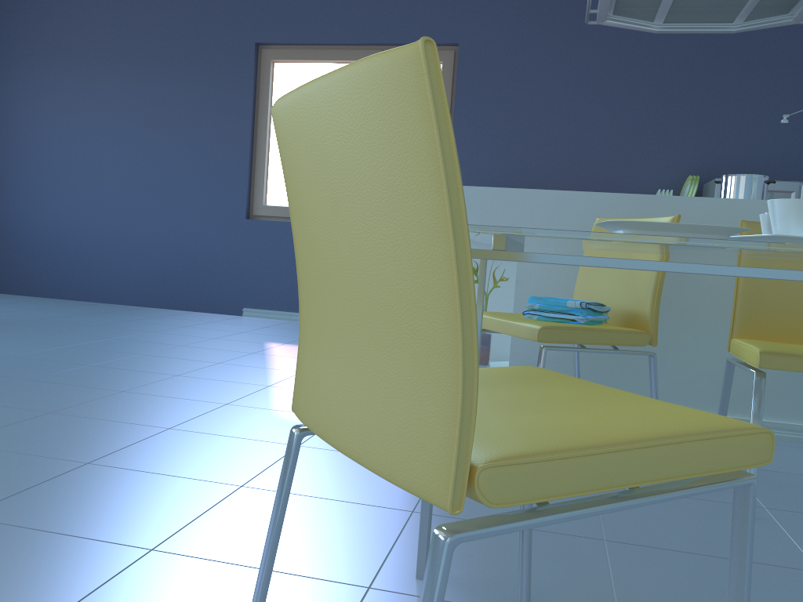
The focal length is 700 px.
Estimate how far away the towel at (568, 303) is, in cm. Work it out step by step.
Edges: (528, 302), (610, 307)
Physical size ≈ 23.7 cm
Size in the image = √((610 - 528)² + (307 - 302)²) = 82 px
Depth = focal length × physical size / size in the image = 700 × 23.7 / 82 = 202.3 cm
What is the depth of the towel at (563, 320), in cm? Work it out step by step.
Edges: (526, 318), (607, 320)
Physical size ≈ 23.5 cm
Size in the image = √((607 - 526)² + (320 - 318)²) = 81 px
Depth = focal length × physical size / size in the image = 700 × 23.5 / 81 = 203.1 cm
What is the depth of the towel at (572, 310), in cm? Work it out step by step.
Edges: (526, 307), (610, 310)
Physical size ≈ 24.1 cm
Size in the image = √((610 - 526)² + (310 - 307)²) = 84 px
Depth = focal length × physical size / size in the image = 700 × 24.1 / 84 = 200.8 cm
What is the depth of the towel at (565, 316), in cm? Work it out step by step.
Edges: (523, 315), (607, 320)
Physical size ≈ 24.3 cm
Size in the image = √((607 - 523)² + (320 - 315)²) = 84 px
Depth = focal length × physical size / size in the image = 700 × 24.3 / 84 = 202.5 cm
